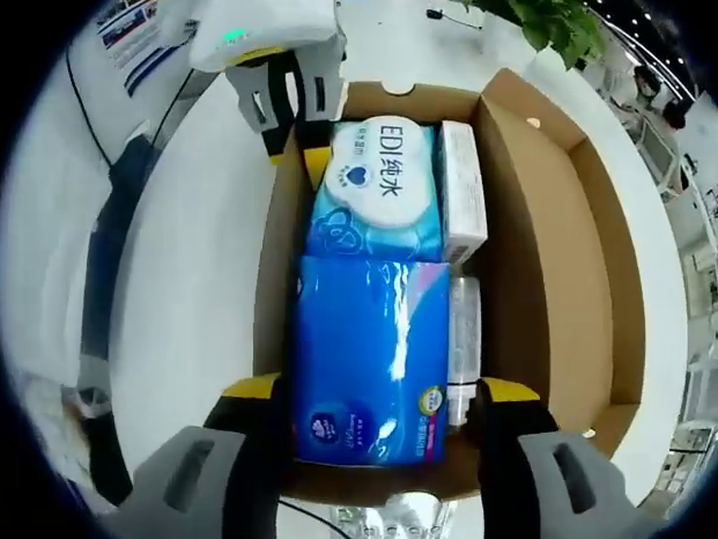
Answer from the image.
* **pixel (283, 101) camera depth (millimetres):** 133
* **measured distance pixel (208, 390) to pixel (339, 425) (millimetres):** 193
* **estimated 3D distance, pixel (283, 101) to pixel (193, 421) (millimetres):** 316
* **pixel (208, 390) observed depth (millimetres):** 201
